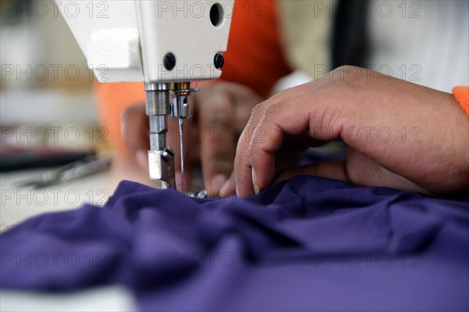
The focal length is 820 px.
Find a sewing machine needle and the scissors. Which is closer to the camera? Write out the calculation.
Sewing machine needle: at (181, 145), depth ≈ 39.0 cm
Scissors: at (69, 172), depth ≈ 53.4 cm
Depths: 39.0 < 53.4
Answer: sewing machine needle
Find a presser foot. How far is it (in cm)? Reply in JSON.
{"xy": [162, 166], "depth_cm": 37.7}
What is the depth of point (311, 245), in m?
0.311
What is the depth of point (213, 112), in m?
0.498
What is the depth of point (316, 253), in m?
0.309
